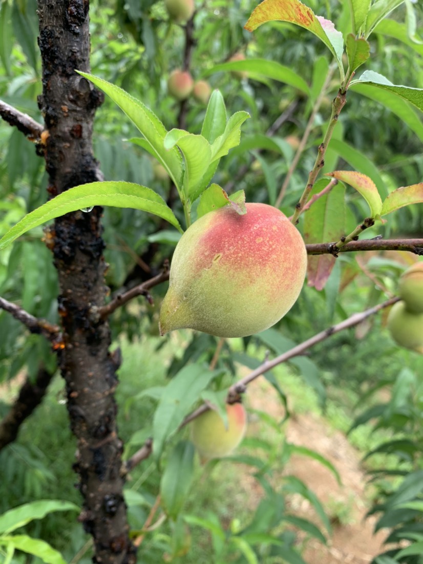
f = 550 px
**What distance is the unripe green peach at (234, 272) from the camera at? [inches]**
Depth: 7.3 in.

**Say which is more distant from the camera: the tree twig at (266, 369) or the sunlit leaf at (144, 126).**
That would be the tree twig.

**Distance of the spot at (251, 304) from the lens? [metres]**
That's 0.189 m.

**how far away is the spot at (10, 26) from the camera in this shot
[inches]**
About 16.1 in.

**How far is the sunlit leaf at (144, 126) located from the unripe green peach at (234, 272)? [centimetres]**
Somewhere around 6.0 cm.

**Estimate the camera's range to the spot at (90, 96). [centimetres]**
I'd estimate 23.4 cm.

